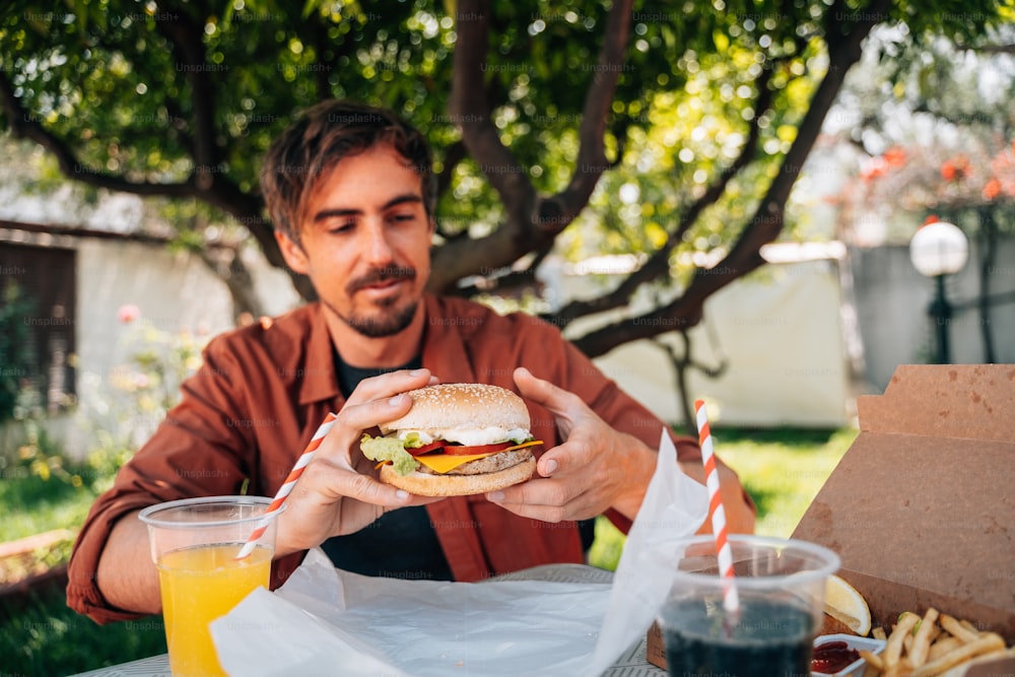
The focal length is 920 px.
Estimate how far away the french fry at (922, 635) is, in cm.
42.7
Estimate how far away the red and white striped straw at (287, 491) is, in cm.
50.1
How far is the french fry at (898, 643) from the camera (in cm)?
43.4
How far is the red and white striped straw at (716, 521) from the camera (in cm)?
41.7
